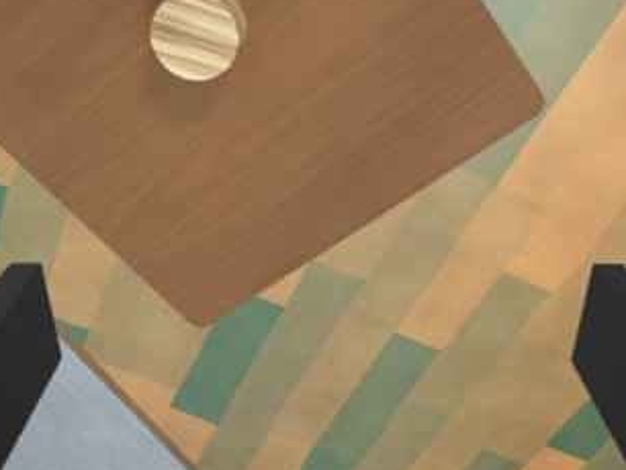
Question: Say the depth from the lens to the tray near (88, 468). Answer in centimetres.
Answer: approximately 60.3 centimetres

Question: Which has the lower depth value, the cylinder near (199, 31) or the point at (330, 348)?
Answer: the cylinder near (199, 31)

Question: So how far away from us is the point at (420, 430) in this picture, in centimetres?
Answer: approximately 56.9 centimetres

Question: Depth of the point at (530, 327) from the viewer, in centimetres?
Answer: approximately 50.7 centimetres

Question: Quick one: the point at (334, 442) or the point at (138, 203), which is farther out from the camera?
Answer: the point at (334, 442)

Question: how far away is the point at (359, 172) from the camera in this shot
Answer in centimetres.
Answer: approximately 43.7 centimetres

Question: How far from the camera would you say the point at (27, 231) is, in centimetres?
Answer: approximately 47.2 centimetres

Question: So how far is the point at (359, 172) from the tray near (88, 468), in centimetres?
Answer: approximately 39.6 centimetres

